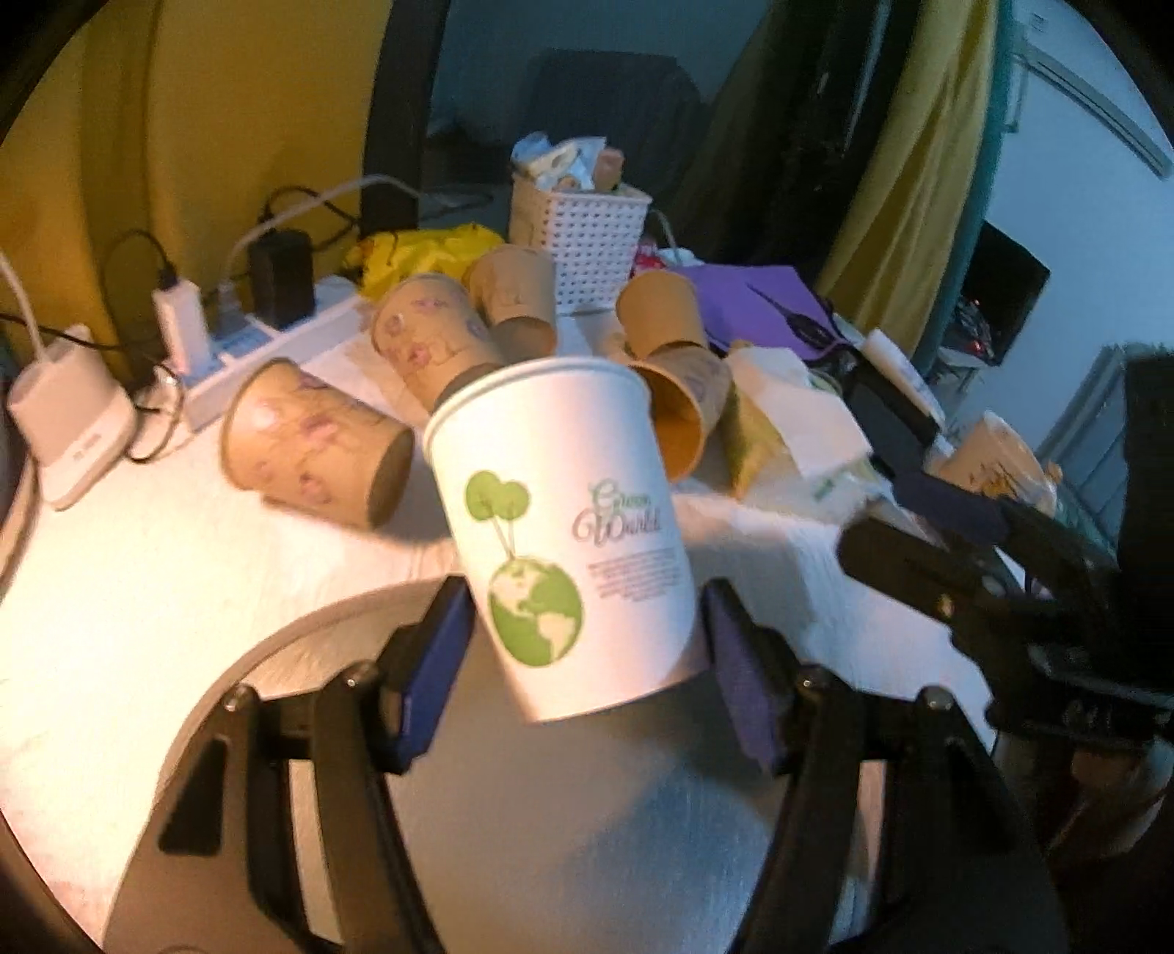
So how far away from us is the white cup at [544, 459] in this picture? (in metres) Maybe 0.110 metres.
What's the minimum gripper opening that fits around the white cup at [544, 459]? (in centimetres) That'd be about 5.7 centimetres.
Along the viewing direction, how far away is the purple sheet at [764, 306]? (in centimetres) I'd estimate 41.1 centimetres.
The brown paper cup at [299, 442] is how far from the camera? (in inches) Close to 6.6 inches.
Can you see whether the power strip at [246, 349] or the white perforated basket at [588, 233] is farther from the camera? Probably the white perforated basket.
